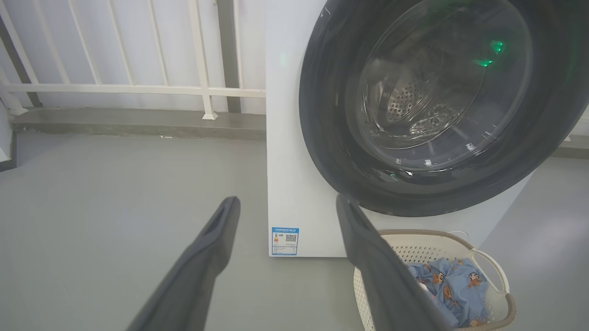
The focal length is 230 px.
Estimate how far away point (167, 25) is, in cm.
102.6
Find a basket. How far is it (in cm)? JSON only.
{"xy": [420, 246], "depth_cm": 58.3}
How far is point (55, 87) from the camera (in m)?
1.102
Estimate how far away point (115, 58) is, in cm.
107.7
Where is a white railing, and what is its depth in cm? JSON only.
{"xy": [195, 17], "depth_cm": 97.5}
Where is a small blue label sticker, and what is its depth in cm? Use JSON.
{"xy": [285, 235], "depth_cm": 56.1}
